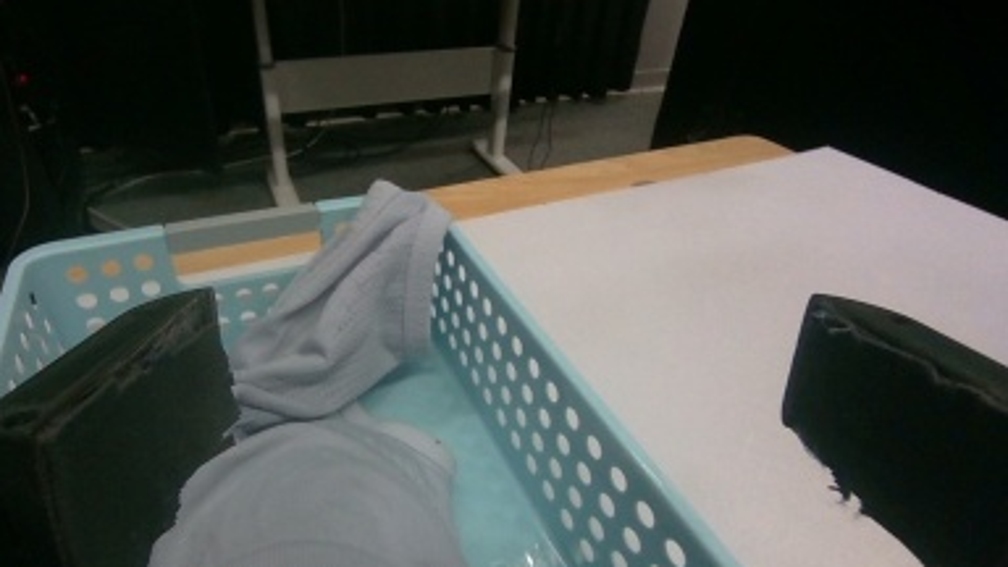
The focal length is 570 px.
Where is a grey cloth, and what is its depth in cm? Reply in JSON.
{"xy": [342, 329], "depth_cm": 25.4}
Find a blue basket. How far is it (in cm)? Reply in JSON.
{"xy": [584, 534], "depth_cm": 23.1}
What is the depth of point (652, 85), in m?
2.751
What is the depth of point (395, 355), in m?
0.297
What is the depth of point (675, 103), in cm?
152.3
